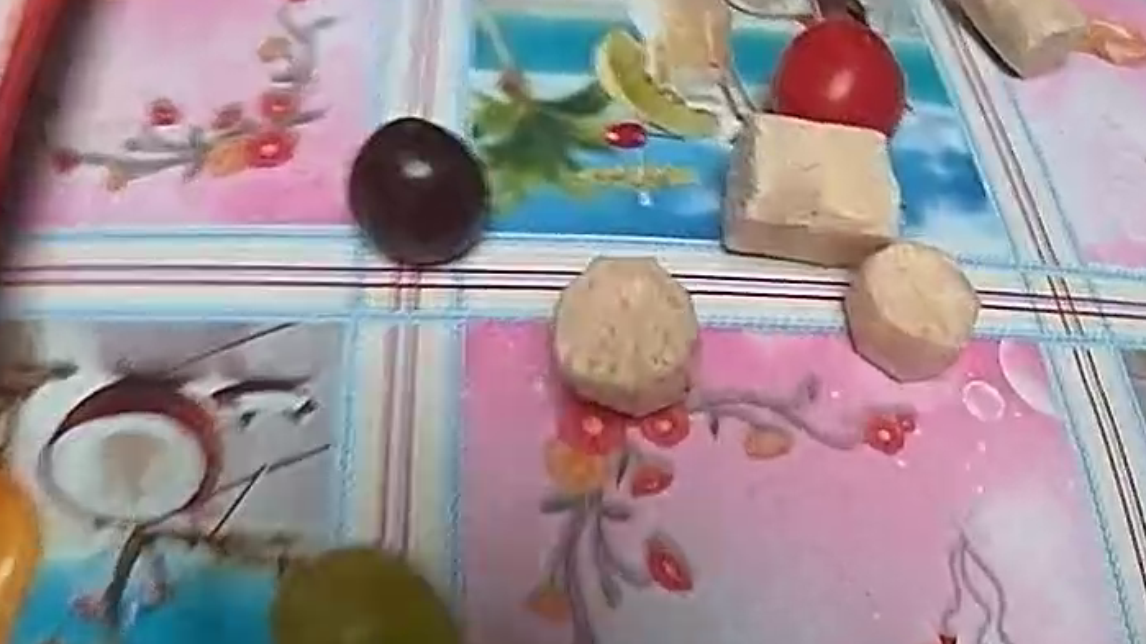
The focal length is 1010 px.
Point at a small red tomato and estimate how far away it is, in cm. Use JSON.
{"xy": [833, 74], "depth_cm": 19.7}
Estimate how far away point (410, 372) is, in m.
0.177
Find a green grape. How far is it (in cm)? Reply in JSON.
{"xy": [361, 628], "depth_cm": 13.1}
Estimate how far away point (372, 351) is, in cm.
17.9
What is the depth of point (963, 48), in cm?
24.8
